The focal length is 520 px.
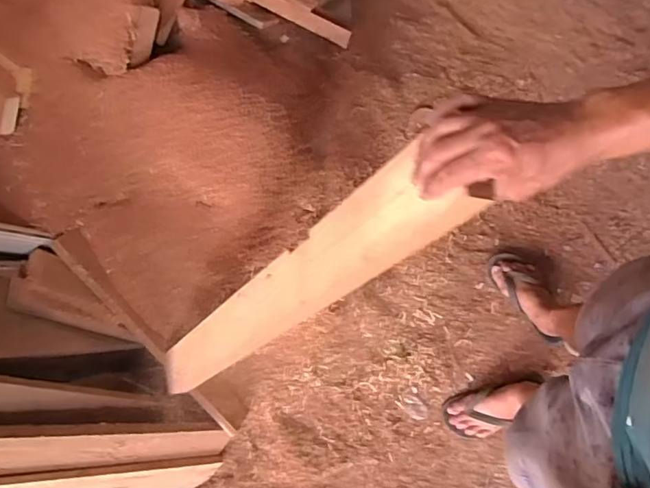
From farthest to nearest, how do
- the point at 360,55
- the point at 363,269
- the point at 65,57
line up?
the point at 360,55
the point at 65,57
the point at 363,269

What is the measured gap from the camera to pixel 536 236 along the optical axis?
141.9 cm

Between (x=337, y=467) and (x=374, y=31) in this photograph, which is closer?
(x=337, y=467)

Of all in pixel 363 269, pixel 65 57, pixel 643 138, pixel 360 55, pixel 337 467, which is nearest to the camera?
pixel 643 138

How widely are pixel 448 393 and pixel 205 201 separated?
0.775 meters

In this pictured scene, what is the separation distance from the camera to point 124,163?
3.666 ft

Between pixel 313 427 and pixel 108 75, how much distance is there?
36.38 inches

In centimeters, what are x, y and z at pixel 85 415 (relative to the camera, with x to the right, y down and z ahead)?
(-46.2, 33.0, 98.8)

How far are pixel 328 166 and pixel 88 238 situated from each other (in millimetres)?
577

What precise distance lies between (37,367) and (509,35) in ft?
5.109

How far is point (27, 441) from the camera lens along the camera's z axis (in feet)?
2.863

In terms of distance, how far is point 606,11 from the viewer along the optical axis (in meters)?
1.595

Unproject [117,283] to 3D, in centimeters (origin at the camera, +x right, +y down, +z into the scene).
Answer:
(-45.6, 8.7, 113.7)

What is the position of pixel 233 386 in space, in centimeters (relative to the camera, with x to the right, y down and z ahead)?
(-22.2, 34.6, 124.4)

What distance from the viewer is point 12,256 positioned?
1.083 meters

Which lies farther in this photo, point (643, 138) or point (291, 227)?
point (291, 227)

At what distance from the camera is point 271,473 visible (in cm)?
124.3

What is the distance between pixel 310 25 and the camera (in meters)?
1.220

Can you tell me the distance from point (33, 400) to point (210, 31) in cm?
86.5

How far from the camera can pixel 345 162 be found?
4.440 ft

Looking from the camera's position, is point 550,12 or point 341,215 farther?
point 550,12

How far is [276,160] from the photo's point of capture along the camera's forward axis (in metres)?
1.174

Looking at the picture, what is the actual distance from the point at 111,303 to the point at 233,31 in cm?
69.0
